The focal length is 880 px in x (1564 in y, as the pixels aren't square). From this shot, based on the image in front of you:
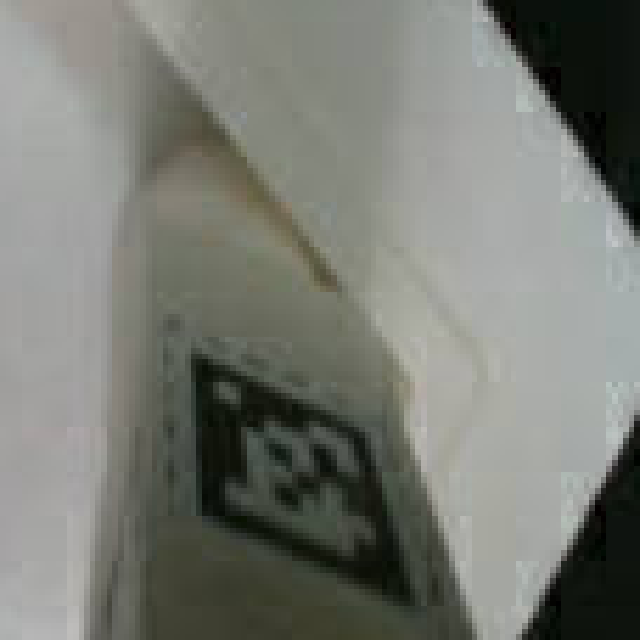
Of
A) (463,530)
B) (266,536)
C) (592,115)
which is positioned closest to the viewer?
(266,536)

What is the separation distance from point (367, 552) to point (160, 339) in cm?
2.7

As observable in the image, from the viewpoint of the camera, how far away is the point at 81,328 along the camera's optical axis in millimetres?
144

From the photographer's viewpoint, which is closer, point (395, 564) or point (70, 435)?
point (395, 564)

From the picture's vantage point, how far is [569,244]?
12.8 cm

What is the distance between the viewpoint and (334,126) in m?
0.118

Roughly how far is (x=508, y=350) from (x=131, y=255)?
5.5 cm

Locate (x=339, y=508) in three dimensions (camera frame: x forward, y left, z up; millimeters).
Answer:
(86, -2, -10)

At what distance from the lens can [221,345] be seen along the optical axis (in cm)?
10.0

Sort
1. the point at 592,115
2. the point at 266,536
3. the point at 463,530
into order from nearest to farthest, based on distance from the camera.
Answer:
the point at 266,536, the point at 463,530, the point at 592,115

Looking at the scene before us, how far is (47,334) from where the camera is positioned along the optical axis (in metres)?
0.143

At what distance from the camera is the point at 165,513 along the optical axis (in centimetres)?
7.4

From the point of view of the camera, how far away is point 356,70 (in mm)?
117

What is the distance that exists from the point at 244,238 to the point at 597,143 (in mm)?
67

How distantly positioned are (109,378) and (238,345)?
0.171 ft

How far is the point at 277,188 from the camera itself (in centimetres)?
11.8

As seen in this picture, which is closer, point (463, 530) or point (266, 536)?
point (266, 536)

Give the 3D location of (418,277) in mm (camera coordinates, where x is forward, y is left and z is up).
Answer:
(125, -13, 3)

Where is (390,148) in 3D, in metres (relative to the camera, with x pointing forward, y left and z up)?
(0.120, -0.009, 0.013)

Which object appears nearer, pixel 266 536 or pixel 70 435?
pixel 266 536

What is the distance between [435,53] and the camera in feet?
0.389

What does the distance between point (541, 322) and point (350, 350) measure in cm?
3.3
